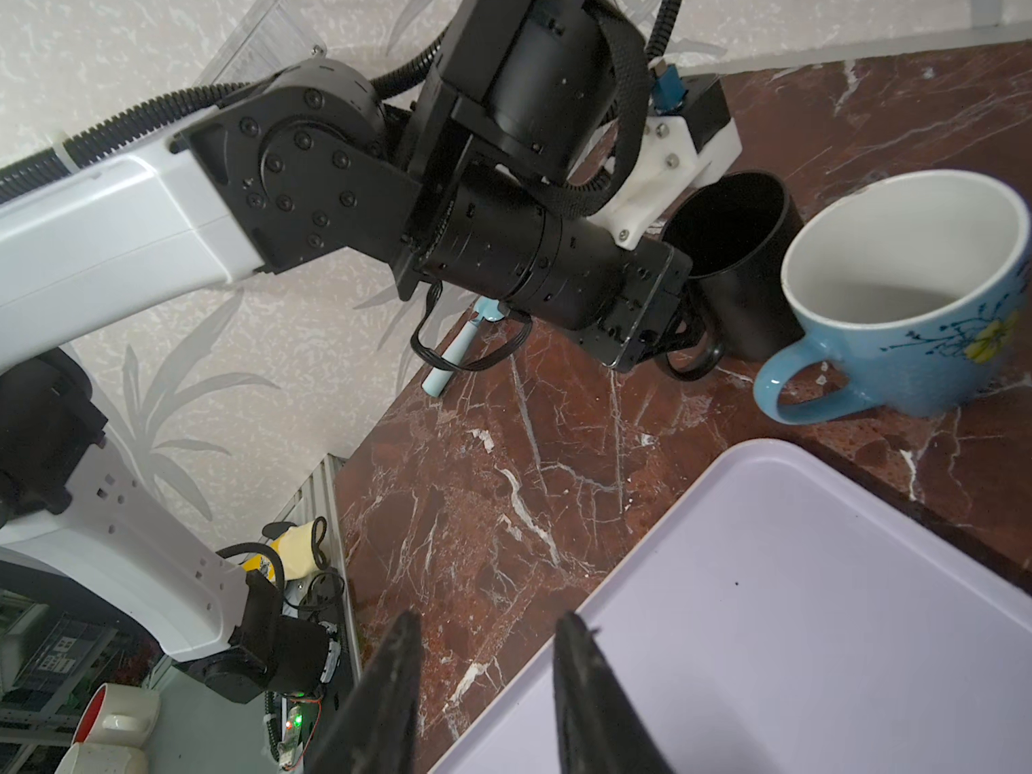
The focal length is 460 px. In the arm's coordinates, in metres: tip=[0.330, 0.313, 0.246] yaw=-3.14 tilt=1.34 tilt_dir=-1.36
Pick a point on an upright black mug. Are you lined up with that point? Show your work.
Upright black mug: at (742, 268)
Where the gripper would land if it went straight down: (798, 759)
Error right in the image ≈ 0.086 m, ignoring height (the point only appears left of the landing spot because of the viewpoint)
Error up in the image ≈ 0.197 m
Image right, in the arm's axes = (cos(yaw), sin(yaw)) = (cos(-3.14), sin(-3.14)) = (-1.000, -0.002)
Image up, in the arm's axes = (-sin(yaw), cos(yaw)) = (0.002, -1.000)
Move = error right × image right + error up × image up = 0.086 × (-1.000, -0.002) + 0.197 × (0.002, -1.000) = (-0.086, -0.197) m
Goal = tip + move = (0.330, 0.313) + (-0.086, -0.197) = (0.244, 0.116) m
Length of the move = √((-0.086)² + (-0.197)²) = 0.215 m
Lined up (within 0.02 m)? 0.215 ≥ 0.02, so no
